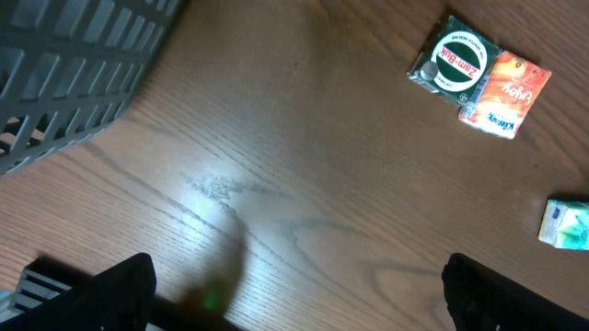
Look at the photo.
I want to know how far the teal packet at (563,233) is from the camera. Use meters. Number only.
0.332
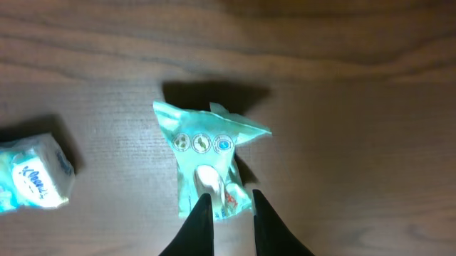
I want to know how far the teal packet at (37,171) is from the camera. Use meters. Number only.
0.162
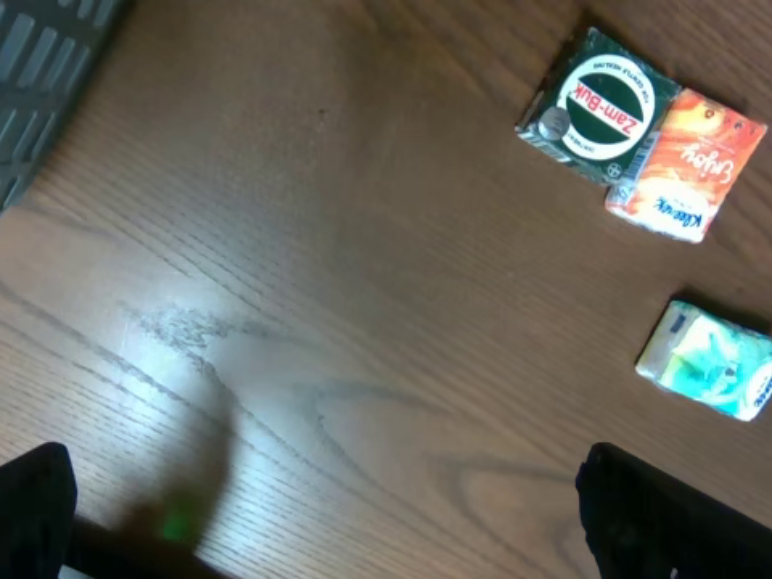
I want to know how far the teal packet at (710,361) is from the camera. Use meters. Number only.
0.318
